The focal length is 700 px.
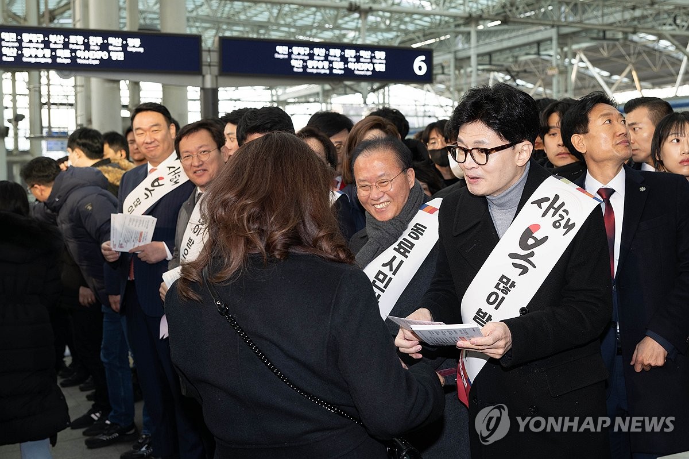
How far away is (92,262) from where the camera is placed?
185 inches

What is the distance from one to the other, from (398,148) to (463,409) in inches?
40.3

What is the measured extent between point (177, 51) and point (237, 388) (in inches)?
224

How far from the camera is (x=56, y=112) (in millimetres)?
21391

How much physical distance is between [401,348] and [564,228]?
62 centimetres

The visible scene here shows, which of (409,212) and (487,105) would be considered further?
(409,212)

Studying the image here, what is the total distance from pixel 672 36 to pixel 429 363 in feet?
66.4

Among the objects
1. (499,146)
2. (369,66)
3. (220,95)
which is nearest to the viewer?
(499,146)

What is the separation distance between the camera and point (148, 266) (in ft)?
12.7

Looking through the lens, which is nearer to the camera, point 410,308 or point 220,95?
point 410,308

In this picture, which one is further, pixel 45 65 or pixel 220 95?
pixel 220 95

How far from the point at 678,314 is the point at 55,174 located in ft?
14.3

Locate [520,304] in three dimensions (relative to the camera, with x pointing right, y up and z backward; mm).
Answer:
(541, -231, -2164)

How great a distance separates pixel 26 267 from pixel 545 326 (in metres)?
2.34

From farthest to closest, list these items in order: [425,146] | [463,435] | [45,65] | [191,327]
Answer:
[45,65]
[425,146]
[463,435]
[191,327]

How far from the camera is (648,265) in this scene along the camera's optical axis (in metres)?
2.64

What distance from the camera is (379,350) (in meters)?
1.60

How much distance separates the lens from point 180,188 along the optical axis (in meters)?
3.90

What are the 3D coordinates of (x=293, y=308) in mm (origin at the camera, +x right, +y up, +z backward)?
(-116, -180, -1601)

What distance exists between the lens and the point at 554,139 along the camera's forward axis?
3984 mm

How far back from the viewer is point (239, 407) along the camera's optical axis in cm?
170

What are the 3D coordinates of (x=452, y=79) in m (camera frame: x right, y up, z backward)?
(3.17, 4.41, -20.70)

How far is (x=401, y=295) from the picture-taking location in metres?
2.65
